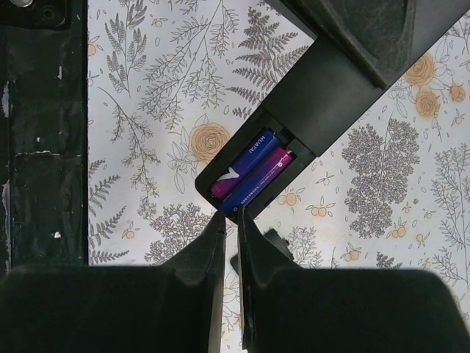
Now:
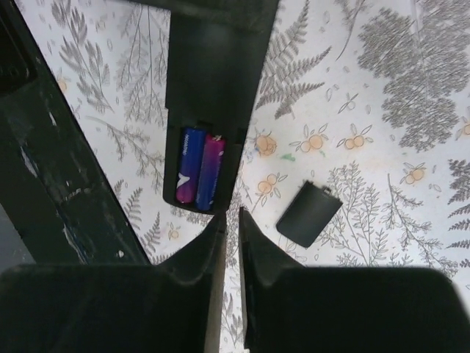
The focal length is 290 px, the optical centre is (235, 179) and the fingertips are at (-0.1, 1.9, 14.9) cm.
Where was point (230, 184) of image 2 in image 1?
[270, 197]
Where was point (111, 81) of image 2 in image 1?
[142, 71]
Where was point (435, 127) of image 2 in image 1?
[375, 223]
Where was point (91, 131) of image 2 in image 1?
[97, 102]
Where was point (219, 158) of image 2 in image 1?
[274, 168]
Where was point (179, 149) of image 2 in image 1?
[247, 145]
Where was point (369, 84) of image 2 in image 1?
[344, 171]
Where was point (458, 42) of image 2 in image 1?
[404, 169]
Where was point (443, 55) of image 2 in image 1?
[394, 174]
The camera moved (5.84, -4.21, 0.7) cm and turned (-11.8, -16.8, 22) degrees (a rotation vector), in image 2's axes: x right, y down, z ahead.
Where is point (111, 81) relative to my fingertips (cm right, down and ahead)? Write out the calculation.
In image 1: (142, 71)
Lens distortion: small
Without the rotation = (142, 71) rotated by (11.8, 16.8, -22) degrees = (179, 38)
Shift in x = 179 - 111 = 68 px
Pixels from centre = 179 - 235 = -56 px
Depth = (focal length * move right - pixels from centre * move ahead) / shift = (290 * 5.84 - (-56) * 0.7) / 68 = (1693.6 - (-39.2)) / 68 = 1732.8 / 68 = 25.5 cm
Right of the camera = (x - centre x) * depth / focal length = (111 - 235) * 25.5 / 290 = -10.9 cm
Down from the camera = (y - centre y) * depth / focal length = (81 - 179) * 25.5 / 290 = -8.6 cm
Offset = (right, down, depth) - fingertips = (-10.9, -8.6, 25.5) - (-0.1, 1.9, 14.9) = (-10.8, -10.5, 10.6) cm
Would the fingertips close on that exact spot? no
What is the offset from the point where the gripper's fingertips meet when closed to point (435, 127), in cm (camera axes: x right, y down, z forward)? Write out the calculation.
In image 1: (375, 223)
Lens distortion: small
Without the rotation = (375, 223) rotated by (11.8, 16.8, -22) degrees = (498, 79)
Shift in x = 498 - 435 = 63 px
Pixels from centre = 498 - 235 = 263 px
Depth = (focal length * move right - pixels from centre * move ahead) / shift = (290 * 5.84 - 263 * 0.7) / 63 = (1693.6 - 184.1) / 63 = 1509.5 / 63 = 24.0 cm
Right of the camera ≈ 16.8 cm
Down from the camera ≈ -4.4 cm
Offset = (right, down, depth) - fingertips = (16.8, -4.4, 24.0) - (-0.1, 1.9, 14.9) = (16.9, -6.3, 9.1) cm
Would the fingertips close on that exact spot? no
